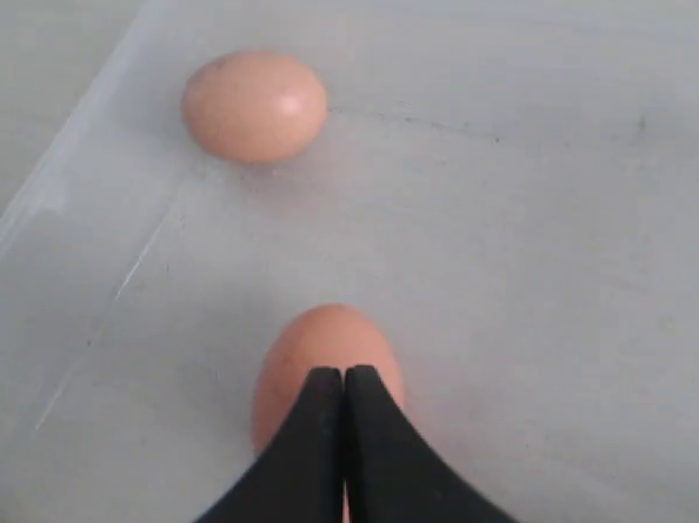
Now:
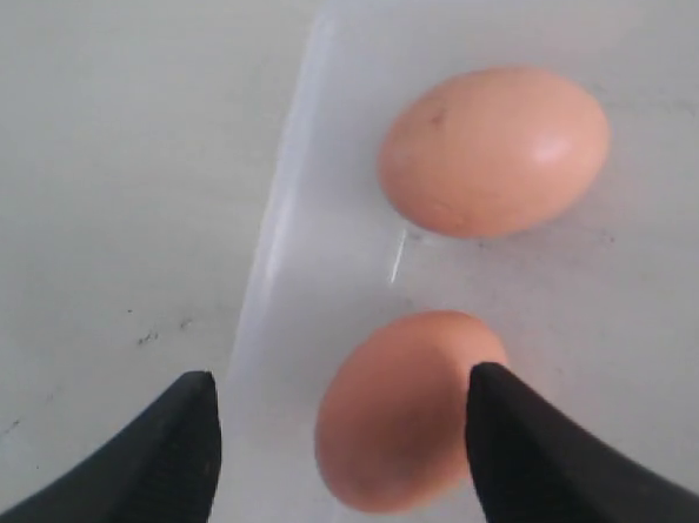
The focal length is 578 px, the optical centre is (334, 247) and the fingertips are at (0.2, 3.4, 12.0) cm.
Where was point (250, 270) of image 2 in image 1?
[42, 154]
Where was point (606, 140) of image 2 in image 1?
[323, 109]
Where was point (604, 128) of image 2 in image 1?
[322, 101]
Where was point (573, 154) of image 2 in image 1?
[298, 109]
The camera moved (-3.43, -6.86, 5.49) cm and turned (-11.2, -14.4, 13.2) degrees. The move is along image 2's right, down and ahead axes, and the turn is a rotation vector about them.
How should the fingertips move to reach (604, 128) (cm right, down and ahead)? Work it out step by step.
In image 1: (322, 101)
Lens distortion: small
Corrected for the turn = (322, 101) rotated by (11.2, 14.4, -13.2) degrees = (423, -41)
Parallax in x = 423 - 604 = -181 px
Pixels from centre = 423 - 334 = 89 px
Depth = (focal length · move right - pixels from centre · move ahead) / parallax = (578 · (-3.43) - 89 · 5.49) / (-181) = (-1982.54 - 488.61) / (-181) = -2471.15 / (-181) = 13.7 cm
Right of the camera = (x - centre x) · depth / focal length = (604 - 334) · 13.7 / 578 = 6.4 cm
Down from the camera = (y - centre y) · depth / focal length = (128 - 247) · 13.7 / 578 = -2.8 cm
Offset = (right, down, depth) - fingertips = (6.4, -2.8, 13.7) - (0.2, 3.4, 12.0) = (6.2, -6.2, 1.7) cm
Between the fingers? no
